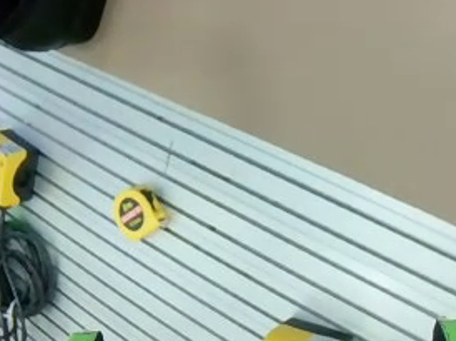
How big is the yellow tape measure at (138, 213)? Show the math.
Physical span ≈ 5.7 cm
Opposite edges: (127, 190), (149, 235)
Span in the image = √((149 - 127)² + (235 - 190)²) = 50 px
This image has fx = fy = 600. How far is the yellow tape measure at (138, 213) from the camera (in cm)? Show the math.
Depth = focal length · physical span / span in the image = 600 · 5.7 / 50 = 68.4 cm
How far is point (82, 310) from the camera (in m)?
0.798
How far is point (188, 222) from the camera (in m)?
0.666
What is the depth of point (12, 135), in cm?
80.7
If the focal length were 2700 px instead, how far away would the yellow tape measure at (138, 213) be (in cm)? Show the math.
Depth = focal length · physical span / span in the image = 2700 · 5.7 / 50 = 307.8 cm
